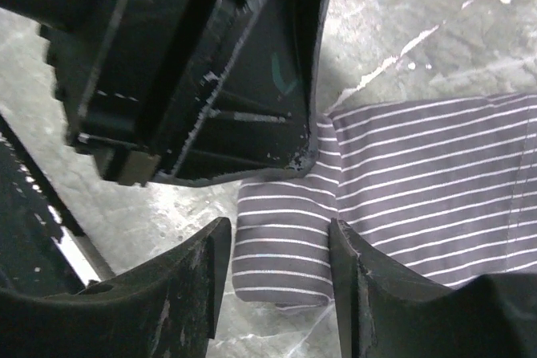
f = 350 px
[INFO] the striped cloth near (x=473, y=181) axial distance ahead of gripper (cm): 2.5
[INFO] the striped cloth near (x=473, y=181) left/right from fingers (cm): right by 9.0
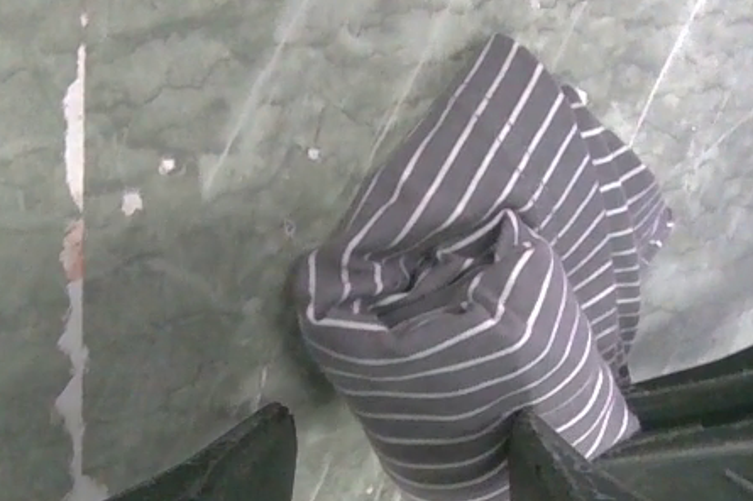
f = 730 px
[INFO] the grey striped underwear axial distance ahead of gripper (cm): 1.8
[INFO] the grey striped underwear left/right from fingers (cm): right by 1.4
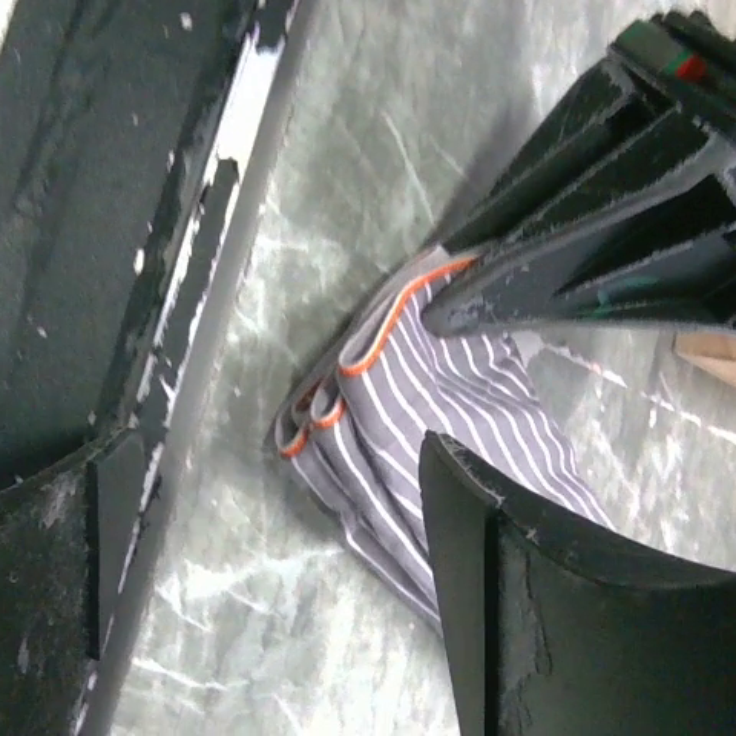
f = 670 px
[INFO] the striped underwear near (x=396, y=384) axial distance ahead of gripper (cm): 2.4
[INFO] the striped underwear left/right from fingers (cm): right by 2.8
